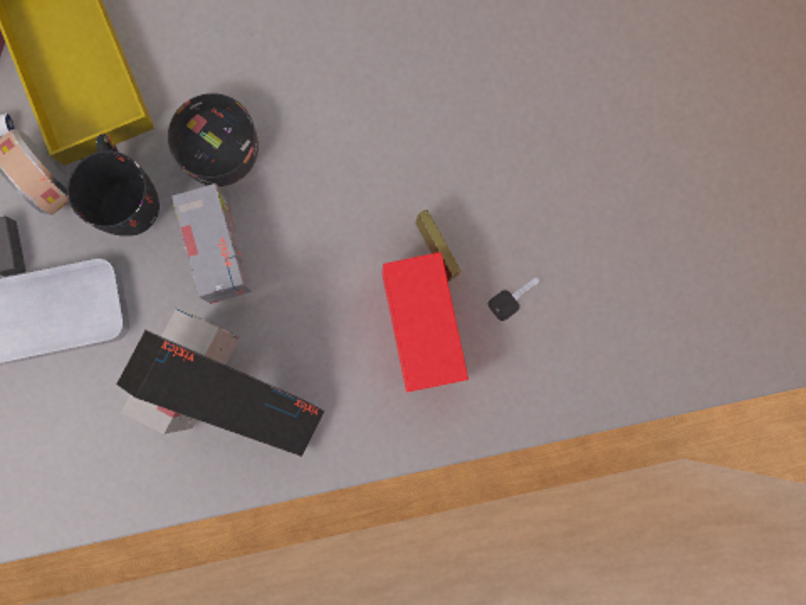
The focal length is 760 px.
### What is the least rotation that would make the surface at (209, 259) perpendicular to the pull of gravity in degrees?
0°

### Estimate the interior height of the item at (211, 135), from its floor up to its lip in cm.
3.4 centimetres

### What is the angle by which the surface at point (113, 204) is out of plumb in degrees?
89°

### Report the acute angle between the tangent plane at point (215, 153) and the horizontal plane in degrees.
0°

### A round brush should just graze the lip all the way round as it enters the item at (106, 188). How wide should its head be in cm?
7.2 centimetres

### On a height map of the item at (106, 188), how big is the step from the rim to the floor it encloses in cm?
7.0 centimetres

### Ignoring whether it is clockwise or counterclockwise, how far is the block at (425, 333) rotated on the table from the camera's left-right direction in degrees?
78°

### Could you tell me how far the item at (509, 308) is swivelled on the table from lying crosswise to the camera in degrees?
37°

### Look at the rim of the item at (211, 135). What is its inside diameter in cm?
8.5 centimetres

